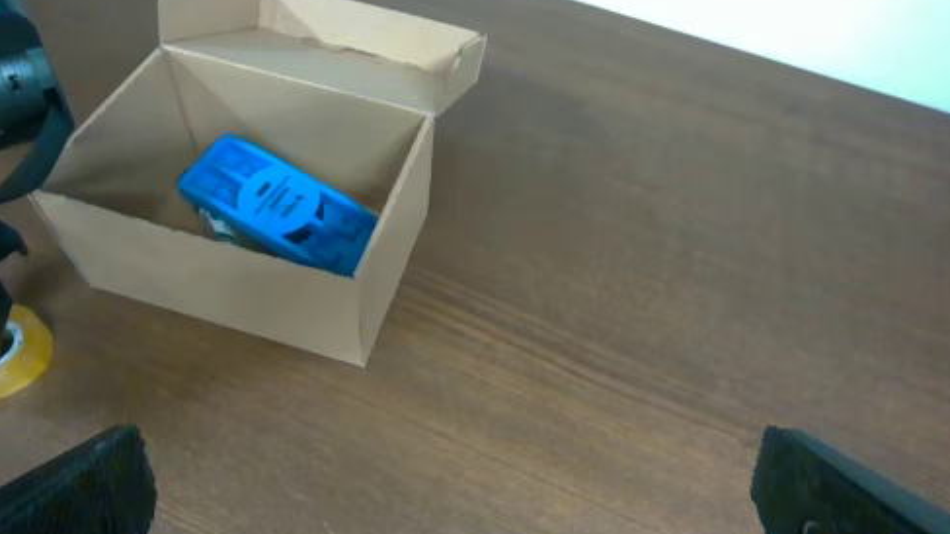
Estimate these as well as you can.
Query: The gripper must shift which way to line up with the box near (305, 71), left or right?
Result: left
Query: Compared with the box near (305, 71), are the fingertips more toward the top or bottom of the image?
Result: bottom
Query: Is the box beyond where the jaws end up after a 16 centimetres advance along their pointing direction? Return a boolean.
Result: true
